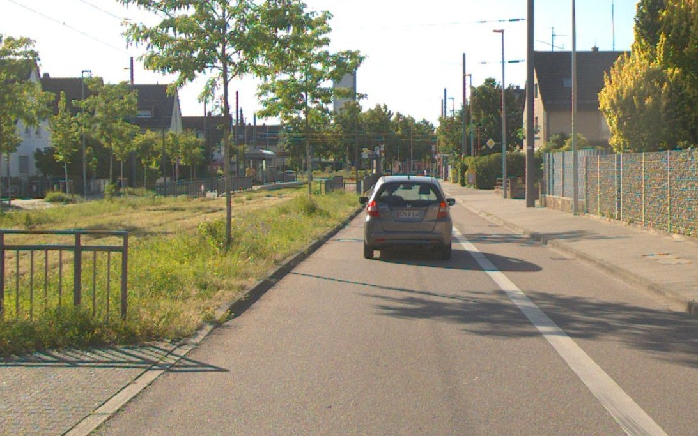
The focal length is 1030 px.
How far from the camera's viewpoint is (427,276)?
53.8ft

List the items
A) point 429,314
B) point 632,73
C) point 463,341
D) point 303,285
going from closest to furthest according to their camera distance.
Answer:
point 463,341
point 429,314
point 303,285
point 632,73

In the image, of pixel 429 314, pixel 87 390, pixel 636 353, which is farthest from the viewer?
pixel 429 314

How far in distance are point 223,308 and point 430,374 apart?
155 inches

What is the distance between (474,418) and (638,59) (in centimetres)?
2614

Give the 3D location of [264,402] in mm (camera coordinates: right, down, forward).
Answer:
(-590, 1245, 7451)

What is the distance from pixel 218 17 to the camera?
17892mm

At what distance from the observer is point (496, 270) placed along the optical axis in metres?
17.3

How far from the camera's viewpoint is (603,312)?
39.8 feet

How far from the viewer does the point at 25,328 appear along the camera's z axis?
924 cm

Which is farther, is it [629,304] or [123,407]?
[629,304]

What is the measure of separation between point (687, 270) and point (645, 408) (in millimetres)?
9109

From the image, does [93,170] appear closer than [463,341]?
No

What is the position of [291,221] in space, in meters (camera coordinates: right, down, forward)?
(-1.51, 0.09, 27.71)

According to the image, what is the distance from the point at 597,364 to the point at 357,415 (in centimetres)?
272

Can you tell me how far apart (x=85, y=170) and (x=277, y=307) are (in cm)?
6703

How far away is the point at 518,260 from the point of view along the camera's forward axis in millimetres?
19160

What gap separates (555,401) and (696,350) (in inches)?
108

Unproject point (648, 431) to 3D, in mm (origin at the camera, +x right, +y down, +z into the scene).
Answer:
(1902, 1298, 6464)

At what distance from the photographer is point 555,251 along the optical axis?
21.7m

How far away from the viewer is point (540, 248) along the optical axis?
22634 millimetres

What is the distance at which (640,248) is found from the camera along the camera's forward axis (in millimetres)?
19900
